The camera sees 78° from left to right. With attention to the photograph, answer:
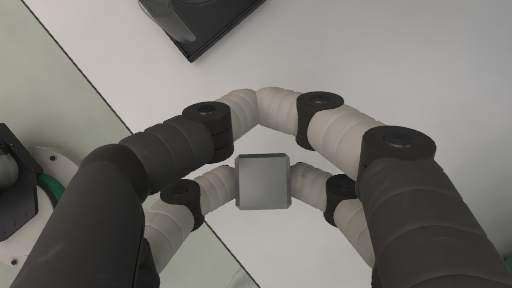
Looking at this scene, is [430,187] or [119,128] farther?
[119,128]

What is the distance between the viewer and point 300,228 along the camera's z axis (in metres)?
0.35

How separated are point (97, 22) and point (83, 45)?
3.0cm

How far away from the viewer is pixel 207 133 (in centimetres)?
9.7

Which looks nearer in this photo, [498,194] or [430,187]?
[430,187]

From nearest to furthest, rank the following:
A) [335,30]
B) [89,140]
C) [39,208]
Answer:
[335,30], [39,208], [89,140]

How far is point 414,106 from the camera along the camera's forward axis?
1.132ft

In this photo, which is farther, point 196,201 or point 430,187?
point 196,201

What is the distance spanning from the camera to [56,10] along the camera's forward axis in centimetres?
34.8

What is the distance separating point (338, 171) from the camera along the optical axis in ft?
1.15

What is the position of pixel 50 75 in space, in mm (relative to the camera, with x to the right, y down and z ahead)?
(-789, -263, 1206)

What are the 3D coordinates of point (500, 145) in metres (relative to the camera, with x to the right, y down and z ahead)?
(0.269, 0.002, 0.345)

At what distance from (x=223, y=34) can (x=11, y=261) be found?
4.477ft

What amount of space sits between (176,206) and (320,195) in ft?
0.19

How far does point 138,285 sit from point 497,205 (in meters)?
0.40

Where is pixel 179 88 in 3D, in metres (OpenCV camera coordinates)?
(-0.085, -0.062, 0.350)

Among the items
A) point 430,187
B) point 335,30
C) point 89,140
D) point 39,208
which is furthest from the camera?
point 89,140

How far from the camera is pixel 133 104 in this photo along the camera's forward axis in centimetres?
35.2

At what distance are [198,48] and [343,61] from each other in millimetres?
159

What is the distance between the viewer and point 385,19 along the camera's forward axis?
0.34 metres

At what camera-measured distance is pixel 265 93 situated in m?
0.12

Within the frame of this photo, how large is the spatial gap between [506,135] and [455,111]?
6.2 cm

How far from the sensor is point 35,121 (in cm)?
121.7
